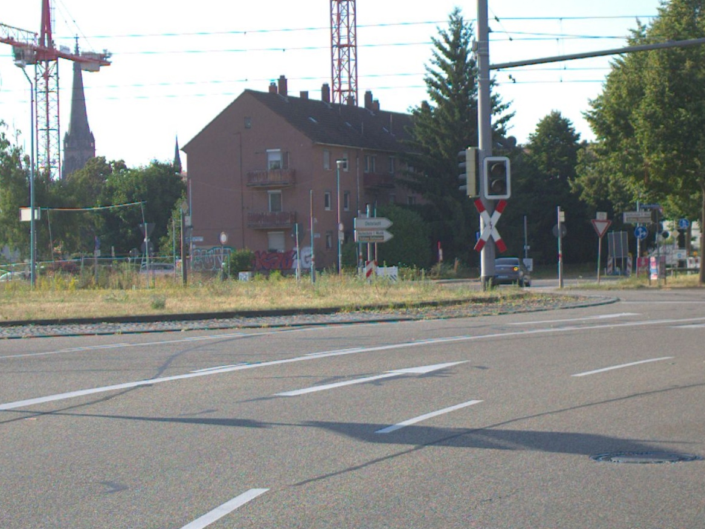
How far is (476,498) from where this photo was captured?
1238 centimetres

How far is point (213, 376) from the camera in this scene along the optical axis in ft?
74.6

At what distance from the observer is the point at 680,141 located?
77.7 meters

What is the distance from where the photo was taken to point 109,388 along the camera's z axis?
21.0 metres

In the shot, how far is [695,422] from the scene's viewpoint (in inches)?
673

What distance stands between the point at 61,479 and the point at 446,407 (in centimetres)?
608

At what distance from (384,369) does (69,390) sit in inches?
162

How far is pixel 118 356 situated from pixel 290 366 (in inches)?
106

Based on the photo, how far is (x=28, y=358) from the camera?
25.6m

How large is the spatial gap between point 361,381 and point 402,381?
418 mm

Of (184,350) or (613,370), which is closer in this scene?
(613,370)

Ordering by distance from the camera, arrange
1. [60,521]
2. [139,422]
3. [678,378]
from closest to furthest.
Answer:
[60,521]
[139,422]
[678,378]

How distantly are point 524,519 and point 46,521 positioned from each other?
265 centimetres

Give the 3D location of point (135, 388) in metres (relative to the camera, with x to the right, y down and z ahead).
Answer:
(-2.21, 1.26, 21.05)

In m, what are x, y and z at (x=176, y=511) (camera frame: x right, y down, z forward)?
(-1.00, 1.39, 11.69)

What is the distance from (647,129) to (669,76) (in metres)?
2.85

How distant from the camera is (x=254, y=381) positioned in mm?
21826

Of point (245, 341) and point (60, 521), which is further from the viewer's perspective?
point (245, 341)

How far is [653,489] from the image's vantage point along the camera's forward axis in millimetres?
12841

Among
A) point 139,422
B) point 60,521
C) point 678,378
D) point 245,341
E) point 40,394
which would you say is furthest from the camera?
point 245,341

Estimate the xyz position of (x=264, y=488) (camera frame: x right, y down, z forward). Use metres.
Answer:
(-0.55, 1.39, 12.92)

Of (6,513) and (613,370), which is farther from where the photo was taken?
(613,370)

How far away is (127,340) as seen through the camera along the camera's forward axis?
2930cm
